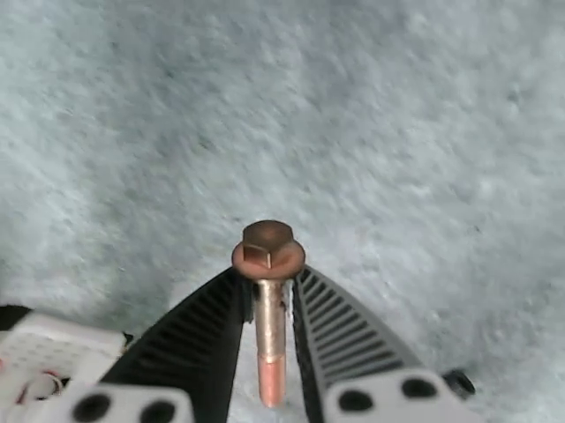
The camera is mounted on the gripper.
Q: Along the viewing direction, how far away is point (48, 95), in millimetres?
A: 183 millimetres.
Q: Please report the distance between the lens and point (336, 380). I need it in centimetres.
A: I'd say 7.9 centimetres.
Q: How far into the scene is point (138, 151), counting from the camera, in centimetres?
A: The camera is 19.3 centimetres from point (138, 151).
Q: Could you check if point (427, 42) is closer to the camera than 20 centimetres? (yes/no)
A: Yes.
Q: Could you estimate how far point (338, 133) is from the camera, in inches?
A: Depth: 7.3 inches.
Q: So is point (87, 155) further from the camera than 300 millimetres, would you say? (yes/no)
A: No.
